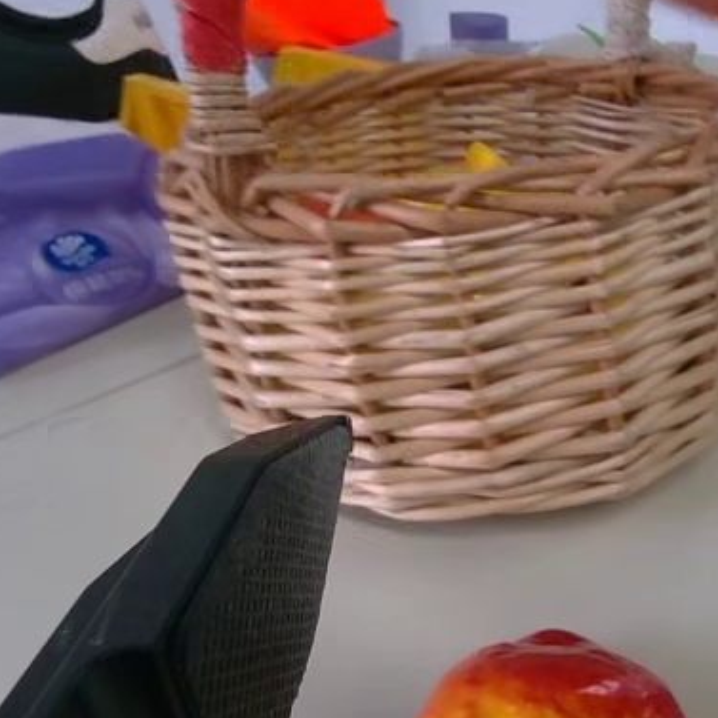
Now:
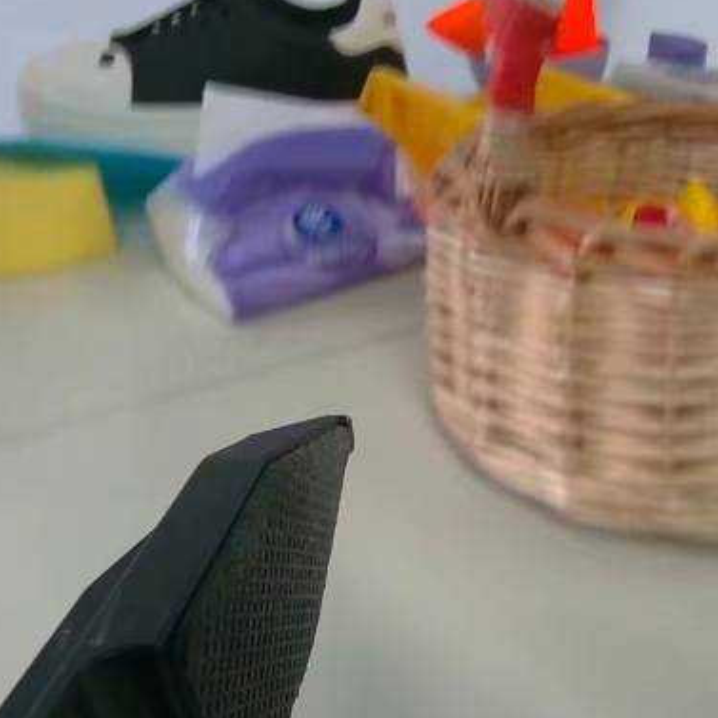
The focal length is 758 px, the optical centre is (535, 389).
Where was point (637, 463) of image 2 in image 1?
[454, 442]
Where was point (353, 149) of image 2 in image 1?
[104, 161]
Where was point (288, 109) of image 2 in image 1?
[18, 127]
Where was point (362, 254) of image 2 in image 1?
[138, 278]
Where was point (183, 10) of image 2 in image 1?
out of view
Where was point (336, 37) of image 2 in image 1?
[80, 45]
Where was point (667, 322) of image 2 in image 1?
[448, 276]
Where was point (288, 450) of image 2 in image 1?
on the gripper
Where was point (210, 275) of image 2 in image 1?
out of view
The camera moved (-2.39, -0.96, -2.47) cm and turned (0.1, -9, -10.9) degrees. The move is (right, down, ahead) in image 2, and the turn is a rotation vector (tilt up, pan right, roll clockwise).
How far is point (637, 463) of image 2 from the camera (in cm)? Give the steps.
Same point in image 1: (454, 442)
Lens distortion: small
Corrected for the turn = (454, 442) rotated by (-0.1, 9, 10.9) degrees = (564, 438)
Shift in x = 564 - 637 = -73 px
Pixels from centre = 564 - 535 = 29 px
Depth = (focal length * move right - pixels from centre * move ahead) / shift = (758 * (-2.39) - 29 * (-2.47)) / (-73) = (-1811.62 - (-71.63)) / (-73) = -1739.99 / (-73) = 23.8 cm
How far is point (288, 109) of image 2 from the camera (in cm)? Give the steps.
Same point in image 1: (18, 127)
Lens distortion: too large to triangulate
Depth by eye ≈ 36.9 cm
